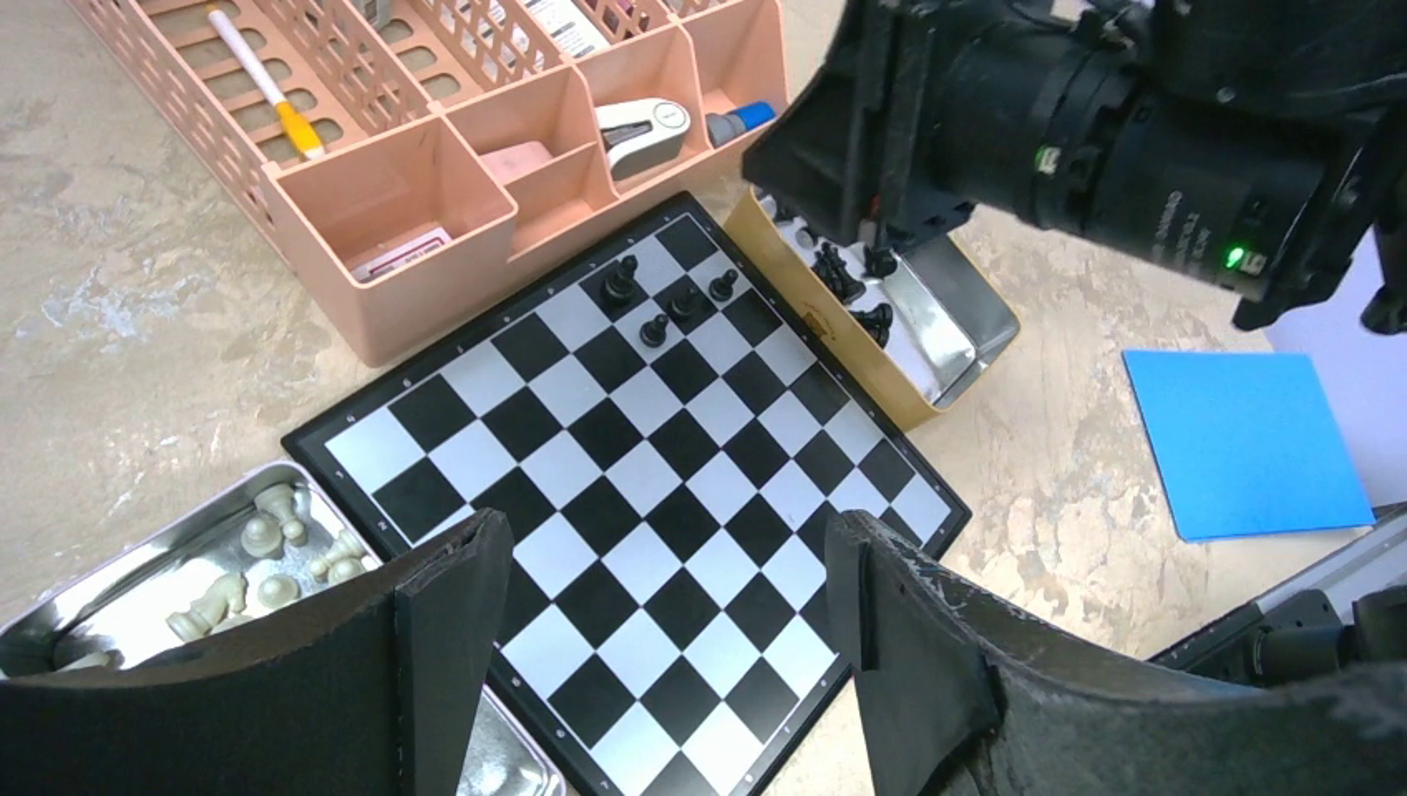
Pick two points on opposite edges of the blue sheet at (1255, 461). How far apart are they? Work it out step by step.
Actual size ≈ 15.9 cm
Edge pixels: (1222, 354), (1278, 533)
Size in pixels = √((1278 − 1222)² + (533 − 354)²) = 188 px
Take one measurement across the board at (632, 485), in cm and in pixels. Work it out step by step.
Actual size ≈ 27.8 cm
Edge pixels: (485, 313), (821, 706)
Size in pixels = √((821 − 485)² + (706 − 313)²) = 517 px
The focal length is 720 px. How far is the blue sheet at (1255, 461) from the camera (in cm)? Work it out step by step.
Distance = focal length × actual size ÷ size in pixels = 720 × 15.9 ÷ 188 = 60.9 cm
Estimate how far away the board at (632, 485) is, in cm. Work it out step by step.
Distance = focal length × actual size ÷ size in pixels = 720 × 27.8 ÷ 517 = 38.7 cm
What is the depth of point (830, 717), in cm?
39.2
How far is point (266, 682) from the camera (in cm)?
6.6
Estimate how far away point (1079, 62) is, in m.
0.201
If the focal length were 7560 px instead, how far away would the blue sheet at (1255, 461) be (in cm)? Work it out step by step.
Distance = focal length × actual size ÷ size in pixels = 7560 × 15.9 ÷ 188 = 639.4 cm
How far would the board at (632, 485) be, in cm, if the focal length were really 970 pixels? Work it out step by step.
Distance = focal length × actual size ÷ size in pixels = 970 × 27.8 ÷ 517 = 52.2 cm
